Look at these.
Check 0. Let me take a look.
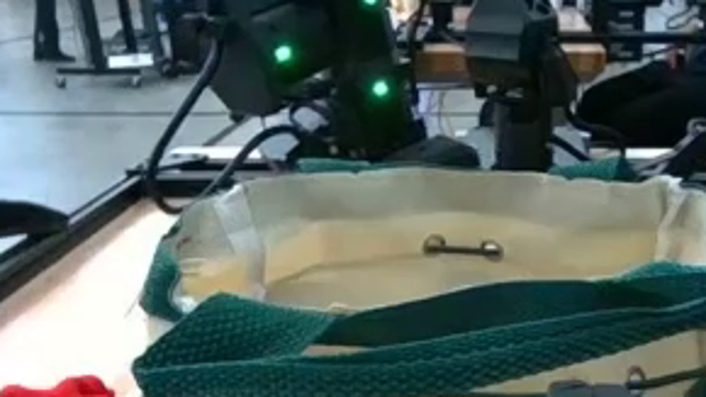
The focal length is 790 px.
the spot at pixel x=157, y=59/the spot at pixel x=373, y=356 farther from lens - The spot at pixel x=157, y=59
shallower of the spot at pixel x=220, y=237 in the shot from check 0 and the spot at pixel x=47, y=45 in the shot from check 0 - The spot at pixel x=220, y=237 in the shot from check 0
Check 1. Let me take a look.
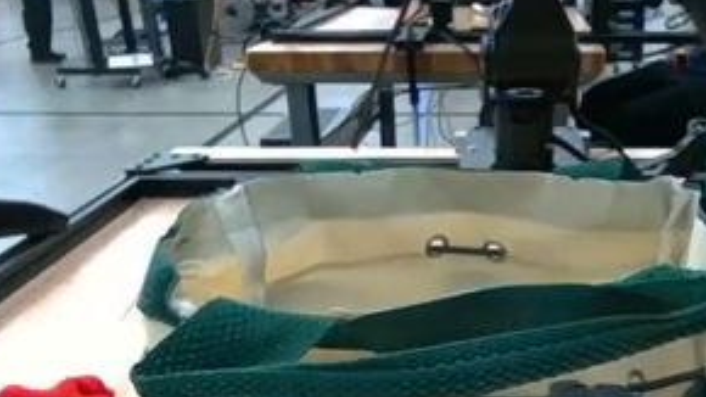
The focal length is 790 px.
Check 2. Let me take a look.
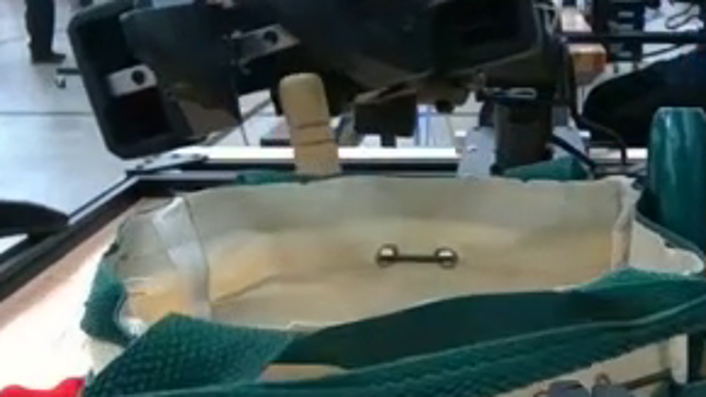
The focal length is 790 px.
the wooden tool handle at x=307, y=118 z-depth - 0.330 m
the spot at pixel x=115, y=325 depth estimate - 0.239 m
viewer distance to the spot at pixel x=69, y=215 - 0.751 m
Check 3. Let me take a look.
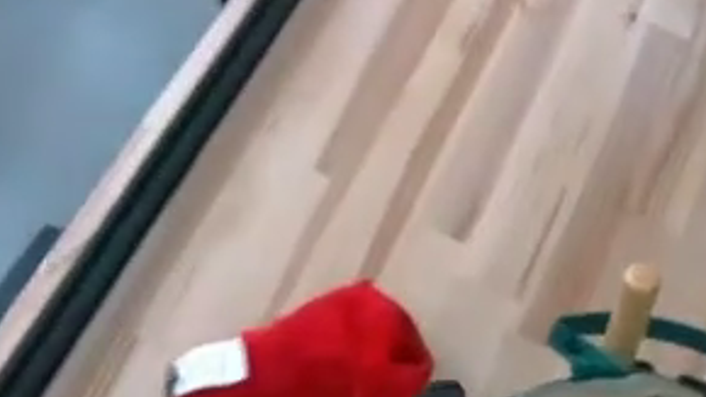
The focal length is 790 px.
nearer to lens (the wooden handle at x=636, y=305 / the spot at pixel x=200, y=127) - The wooden handle at x=636, y=305
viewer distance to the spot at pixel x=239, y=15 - 0.617 m
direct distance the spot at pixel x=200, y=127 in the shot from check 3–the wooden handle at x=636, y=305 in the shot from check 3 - 0.343 m
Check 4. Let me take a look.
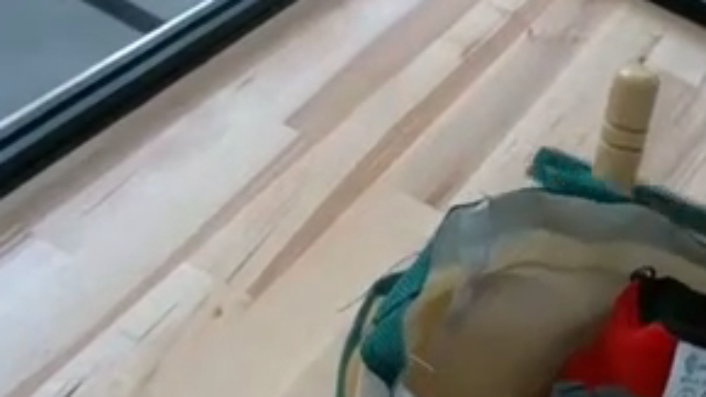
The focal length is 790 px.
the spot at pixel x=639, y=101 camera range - 0.273 m
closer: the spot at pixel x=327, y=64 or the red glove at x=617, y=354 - The red glove at x=617, y=354
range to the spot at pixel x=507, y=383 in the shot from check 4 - 0.276 m
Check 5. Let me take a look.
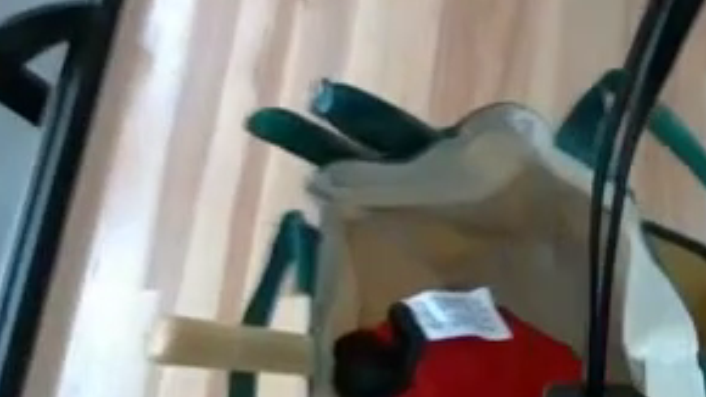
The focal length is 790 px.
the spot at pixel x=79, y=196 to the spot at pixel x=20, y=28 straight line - 0.123 m
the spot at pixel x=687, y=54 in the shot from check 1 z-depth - 1.843 m
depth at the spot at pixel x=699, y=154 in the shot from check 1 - 0.716 m
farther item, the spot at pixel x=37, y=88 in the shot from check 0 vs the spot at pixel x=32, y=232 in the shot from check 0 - The spot at pixel x=37, y=88 in the shot from check 0
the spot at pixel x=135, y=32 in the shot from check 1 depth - 4.942 m
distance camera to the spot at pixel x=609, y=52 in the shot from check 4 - 0.622 m
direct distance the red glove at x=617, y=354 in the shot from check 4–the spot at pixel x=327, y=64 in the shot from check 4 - 0.368 m
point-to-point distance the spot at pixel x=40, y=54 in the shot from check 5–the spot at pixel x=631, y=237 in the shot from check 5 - 0.506 m
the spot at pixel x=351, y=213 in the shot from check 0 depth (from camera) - 0.311 m
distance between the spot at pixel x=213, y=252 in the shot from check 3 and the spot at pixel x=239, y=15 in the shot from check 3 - 0.184 m
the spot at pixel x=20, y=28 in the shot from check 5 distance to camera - 0.613 m
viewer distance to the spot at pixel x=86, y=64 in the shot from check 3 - 1.729 m
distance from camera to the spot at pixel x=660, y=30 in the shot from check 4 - 0.656 m
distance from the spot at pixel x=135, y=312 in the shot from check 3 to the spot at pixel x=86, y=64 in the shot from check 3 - 1.310 m
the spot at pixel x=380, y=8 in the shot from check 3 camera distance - 0.634 m
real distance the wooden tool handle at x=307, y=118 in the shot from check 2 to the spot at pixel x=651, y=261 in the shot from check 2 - 0.147 m
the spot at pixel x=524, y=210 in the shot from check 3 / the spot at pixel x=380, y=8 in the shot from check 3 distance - 0.199 m
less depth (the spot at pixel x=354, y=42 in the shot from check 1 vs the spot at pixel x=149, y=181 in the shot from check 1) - The spot at pixel x=149, y=181 in the shot from check 1
